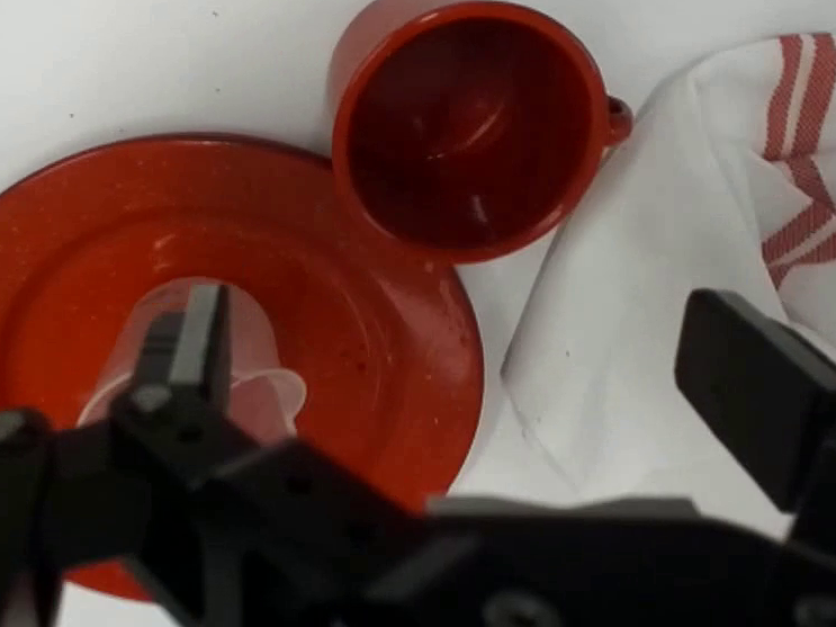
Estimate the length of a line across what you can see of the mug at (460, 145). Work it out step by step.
True size ≈ 8.9 cm
Endpoints: (404, 243), (539, 12)
Apparent size = √((539 − 404)² + (243 − 12)²) = 268 px
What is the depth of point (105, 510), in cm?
11.2
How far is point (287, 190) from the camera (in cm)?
33.6
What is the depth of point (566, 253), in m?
0.357
